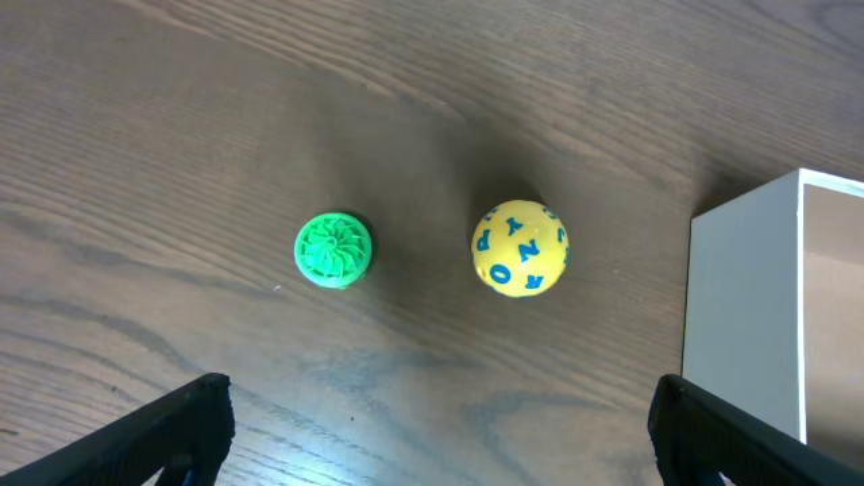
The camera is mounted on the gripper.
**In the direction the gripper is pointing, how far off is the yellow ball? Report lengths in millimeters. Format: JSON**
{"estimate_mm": 171}

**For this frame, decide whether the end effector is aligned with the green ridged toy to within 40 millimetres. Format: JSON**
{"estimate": false}

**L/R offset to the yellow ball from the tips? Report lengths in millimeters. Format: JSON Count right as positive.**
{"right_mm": 52}

